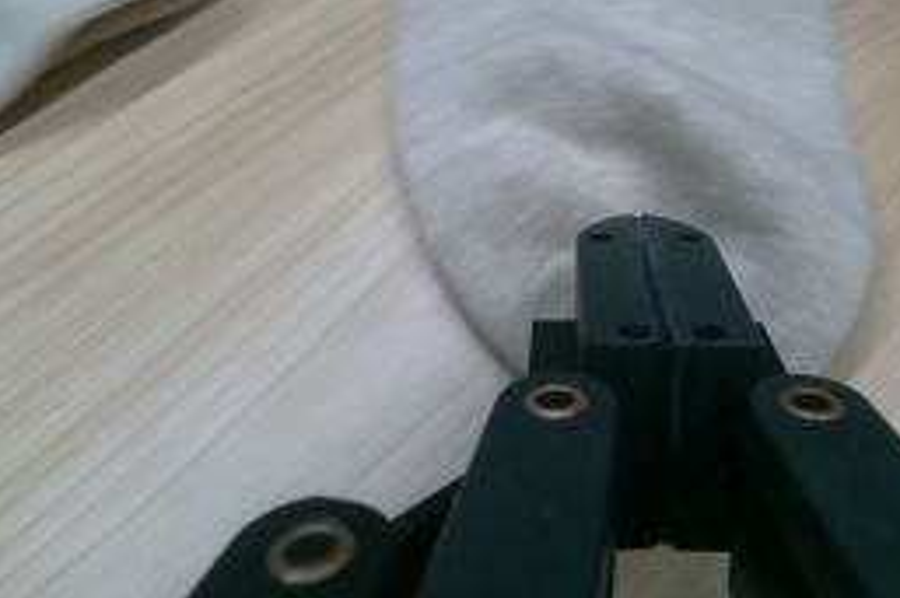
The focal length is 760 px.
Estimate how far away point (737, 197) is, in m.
0.11
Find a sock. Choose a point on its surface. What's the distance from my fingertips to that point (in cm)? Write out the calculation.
Where the fingertips would meet: pixel (633, 281), depth ≈ 11.2 cm
Sock: pixel (628, 64), depth ≈ 13.3 cm
Forward = object depth − fingertip depth = 13.3 − 11.2 = 2.1 cm
Right of the fingertips ≈ 0.1 cm
Down from the fingertips ≈ -3.7 cm
Distance = √(forward² + right² + down²) = √(2.1² + 0.1² + (-3.7)²) = 4.3 cm
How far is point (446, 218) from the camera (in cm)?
12.3
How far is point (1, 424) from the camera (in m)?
0.11
